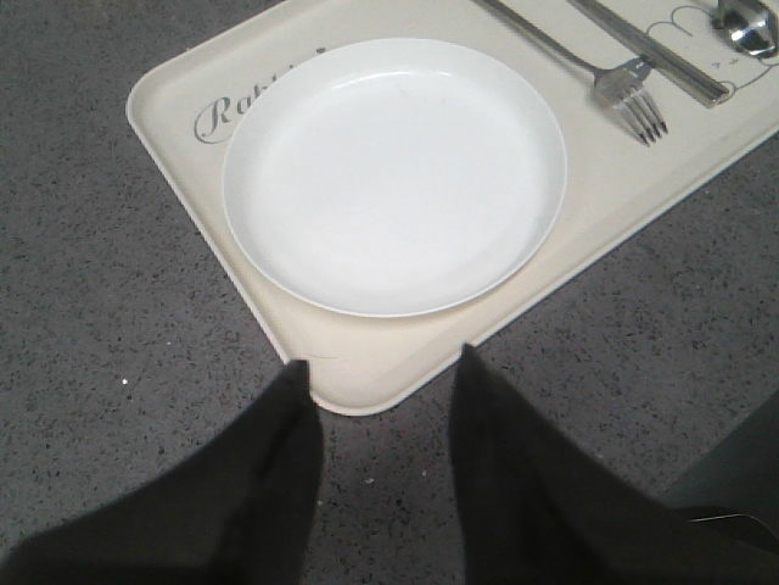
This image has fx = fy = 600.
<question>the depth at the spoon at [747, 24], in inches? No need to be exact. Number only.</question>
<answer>14</answer>
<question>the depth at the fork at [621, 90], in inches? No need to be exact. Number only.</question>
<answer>13</answer>
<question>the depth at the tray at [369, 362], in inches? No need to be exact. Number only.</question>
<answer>11</answer>
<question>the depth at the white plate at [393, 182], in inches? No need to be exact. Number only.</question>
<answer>13</answer>
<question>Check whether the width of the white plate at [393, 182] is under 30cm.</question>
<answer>yes</answer>
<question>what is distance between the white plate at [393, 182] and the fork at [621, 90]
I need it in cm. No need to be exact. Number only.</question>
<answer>14</answer>
